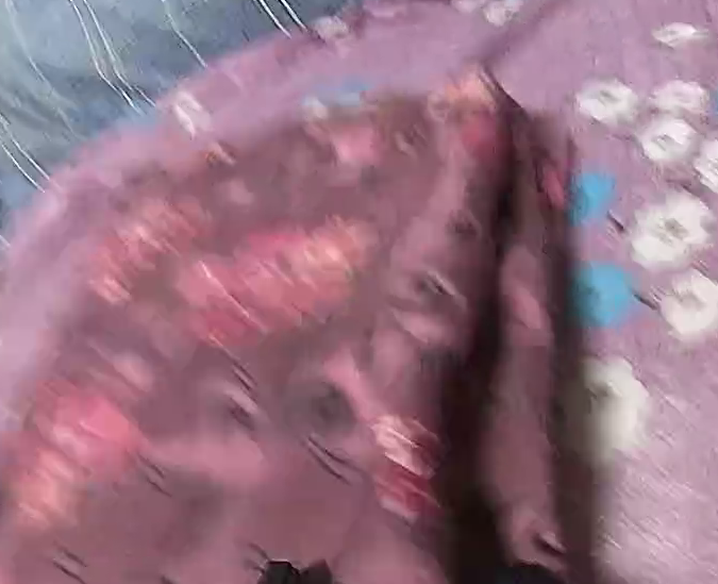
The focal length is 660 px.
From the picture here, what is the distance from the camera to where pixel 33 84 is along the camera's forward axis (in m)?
0.517

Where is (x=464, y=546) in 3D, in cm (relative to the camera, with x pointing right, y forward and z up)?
(2.0, 11.5, -4.7)

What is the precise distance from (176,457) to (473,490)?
0.082 meters

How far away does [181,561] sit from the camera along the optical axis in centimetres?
14.1

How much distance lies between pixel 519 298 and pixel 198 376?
0.090m

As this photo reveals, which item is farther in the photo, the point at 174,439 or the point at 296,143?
the point at 296,143

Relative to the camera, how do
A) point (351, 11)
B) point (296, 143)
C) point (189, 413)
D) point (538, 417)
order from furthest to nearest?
point (351, 11)
point (296, 143)
point (189, 413)
point (538, 417)

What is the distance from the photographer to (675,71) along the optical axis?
208mm

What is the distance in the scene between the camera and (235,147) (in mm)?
264

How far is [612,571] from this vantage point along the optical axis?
0.397ft

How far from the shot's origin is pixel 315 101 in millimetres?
358

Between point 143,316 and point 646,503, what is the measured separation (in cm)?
16.8

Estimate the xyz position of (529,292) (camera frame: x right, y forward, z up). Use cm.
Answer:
(4.1, 15.5, 0.1)

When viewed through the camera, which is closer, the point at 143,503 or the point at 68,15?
the point at 143,503

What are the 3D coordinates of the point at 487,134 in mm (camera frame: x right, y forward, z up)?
(36, 183, 46)

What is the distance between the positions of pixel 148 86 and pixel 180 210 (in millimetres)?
294

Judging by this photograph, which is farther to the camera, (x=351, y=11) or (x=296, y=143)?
(x=351, y=11)

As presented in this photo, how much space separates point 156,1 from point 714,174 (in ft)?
1.401

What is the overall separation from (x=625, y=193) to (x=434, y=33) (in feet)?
0.645

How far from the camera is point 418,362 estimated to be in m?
0.143

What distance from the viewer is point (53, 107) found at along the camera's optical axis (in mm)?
524

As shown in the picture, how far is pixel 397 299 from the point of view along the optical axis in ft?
0.519

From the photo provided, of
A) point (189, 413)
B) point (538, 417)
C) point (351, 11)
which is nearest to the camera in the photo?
point (538, 417)
